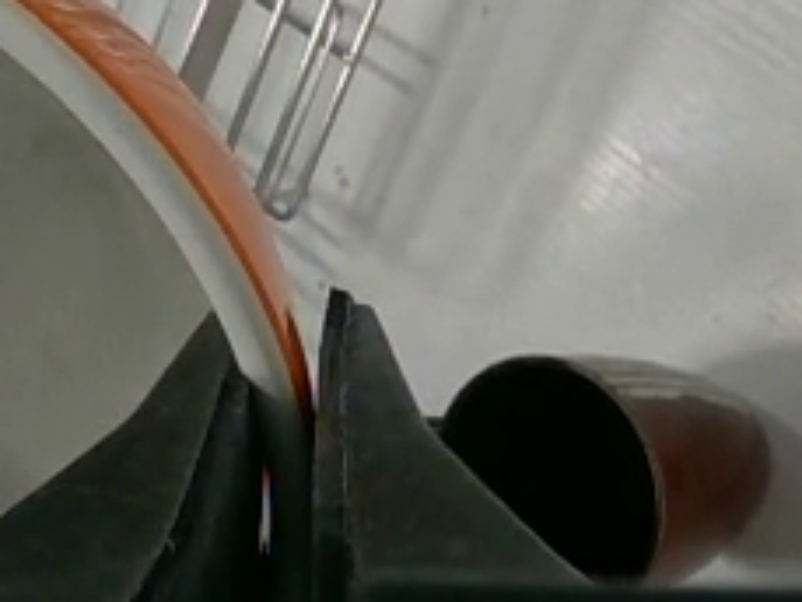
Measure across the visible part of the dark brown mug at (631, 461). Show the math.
True span: about 7.0 cm
Opposite edges: (529, 359), (720, 550)
Apparent span = sqrt((720 - 529)^2 + (550 - 359)^2) = 270 px
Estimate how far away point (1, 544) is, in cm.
8.1
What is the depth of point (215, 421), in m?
0.104
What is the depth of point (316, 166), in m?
0.512
